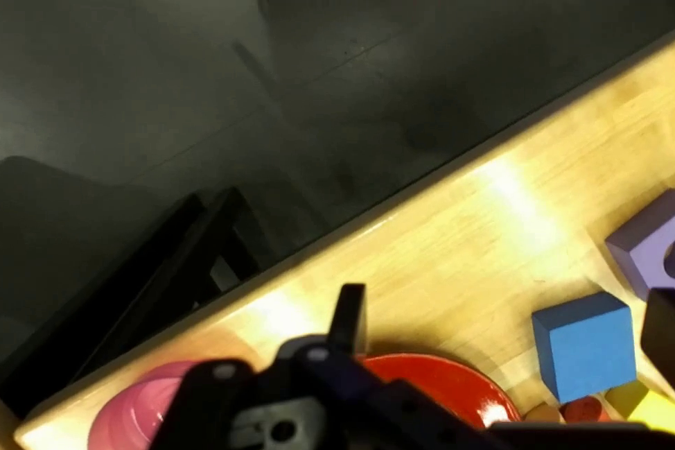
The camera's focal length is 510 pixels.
- Depth to the plate near (434, 377), please. Tell me briefly.
- About 44.5 cm from the camera.
- I'd like to know the distance between the plate near (434, 377) and the blue block near (589, 351). Tell me briefly.
- Looks like 13.6 cm.
- How wide is the blue block near (589, 351) from the gripper's point of view? Answer in a sentence.
- That'd be about 8.4 cm.
